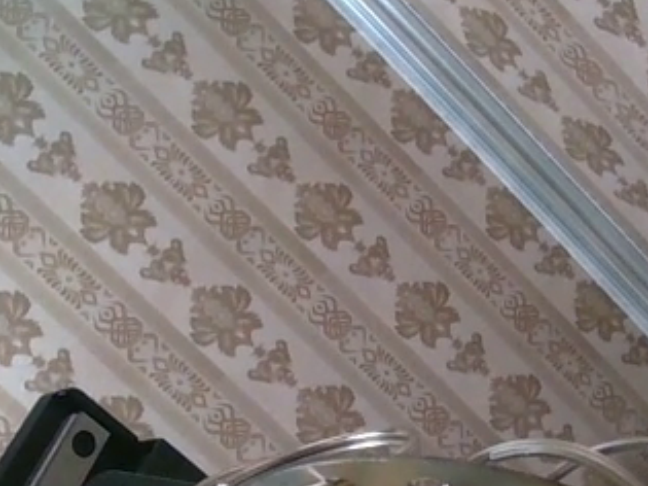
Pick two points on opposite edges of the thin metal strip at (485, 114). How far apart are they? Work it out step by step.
True size ≈ 5.4 cm
Opposite edges: (461, 138), (501, 100)
Apparent size = √((501 − 461)² + (138 − 100)²) = 55 px
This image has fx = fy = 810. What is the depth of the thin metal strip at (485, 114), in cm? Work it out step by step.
Distance = focal length × true size / apparent size = 810 × 5.4 / 55 = 79.5 cm
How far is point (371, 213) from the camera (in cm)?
79.2
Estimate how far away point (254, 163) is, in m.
0.77
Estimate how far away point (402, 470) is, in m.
0.09
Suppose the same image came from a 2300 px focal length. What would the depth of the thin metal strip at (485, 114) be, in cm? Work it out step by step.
Distance = focal length × true size / apparent size = 2300 × 5.4 / 55 = 225.8 cm
